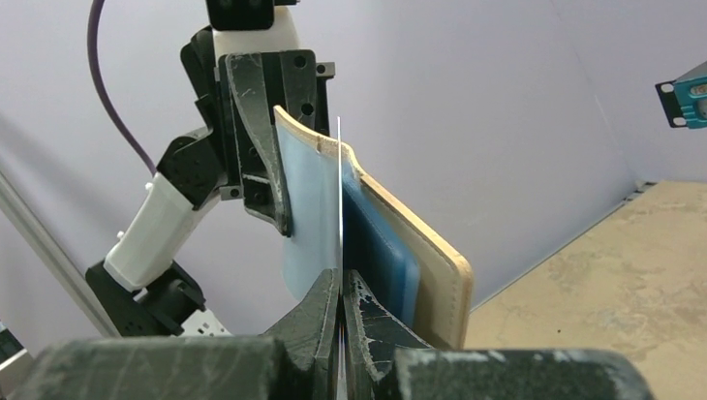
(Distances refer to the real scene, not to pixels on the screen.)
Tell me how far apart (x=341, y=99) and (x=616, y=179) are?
61.7 cm

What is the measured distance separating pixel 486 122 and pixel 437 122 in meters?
0.103

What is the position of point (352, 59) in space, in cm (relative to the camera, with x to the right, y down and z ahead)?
(-0.3, -26.0, 78.4)

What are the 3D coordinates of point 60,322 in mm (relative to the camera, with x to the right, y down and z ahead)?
(-634, 264, 888)

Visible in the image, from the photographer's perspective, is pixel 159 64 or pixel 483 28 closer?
pixel 159 64

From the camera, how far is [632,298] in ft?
1.995

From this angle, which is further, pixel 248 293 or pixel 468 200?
pixel 468 200

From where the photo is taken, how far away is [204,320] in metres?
0.533

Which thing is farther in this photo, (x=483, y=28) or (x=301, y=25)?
(x=483, y=28)

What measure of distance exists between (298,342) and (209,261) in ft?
2.456

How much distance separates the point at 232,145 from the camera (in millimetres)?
284

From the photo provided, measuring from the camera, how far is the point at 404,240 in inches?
4.90

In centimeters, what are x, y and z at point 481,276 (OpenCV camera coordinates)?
(26.7, 16.0, 87.8)

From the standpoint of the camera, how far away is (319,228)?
17.5 centimetres

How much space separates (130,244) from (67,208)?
38.0 centimetres

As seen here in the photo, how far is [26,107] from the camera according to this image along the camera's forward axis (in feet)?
2.301

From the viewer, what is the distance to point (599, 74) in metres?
0.831

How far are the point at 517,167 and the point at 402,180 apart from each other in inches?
9.63

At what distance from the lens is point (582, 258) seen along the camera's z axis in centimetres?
76.3

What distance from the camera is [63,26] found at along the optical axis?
69.6 centimetres

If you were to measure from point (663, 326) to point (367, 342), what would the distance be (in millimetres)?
620
